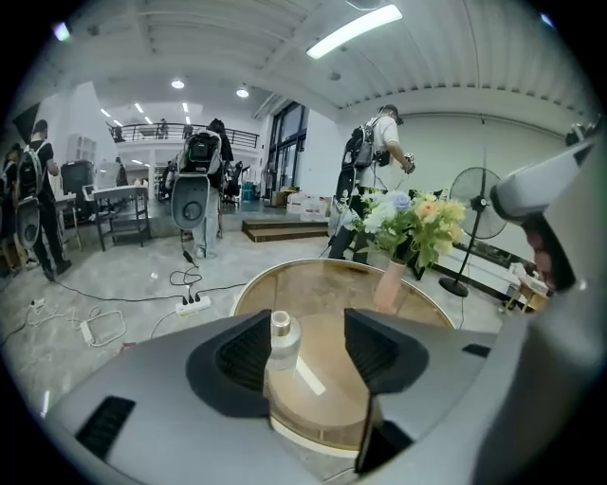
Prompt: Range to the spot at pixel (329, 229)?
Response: 272 centimeters

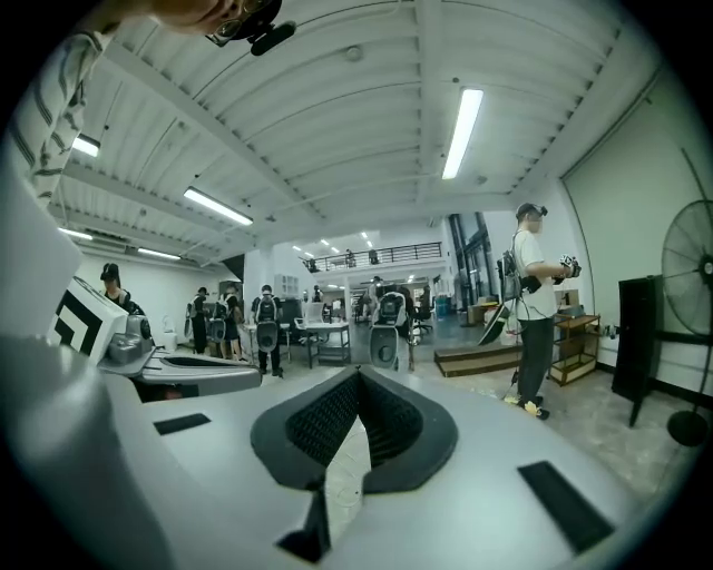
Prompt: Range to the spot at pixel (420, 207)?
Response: 283 centimeters

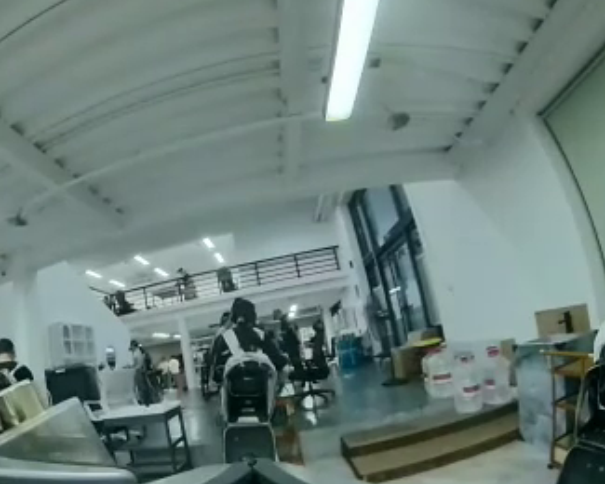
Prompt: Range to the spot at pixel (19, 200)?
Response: 189 centimeters

